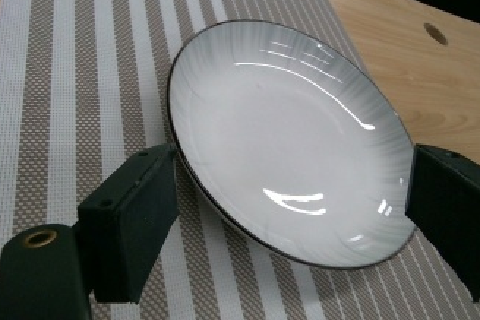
* **the top plate seen at [291, 138] est. width:** 16.9 centimeters.
* **the placemat seen at [97, 24]–the top plate seen at [291, 138] distance:** 14.9 centimeters.
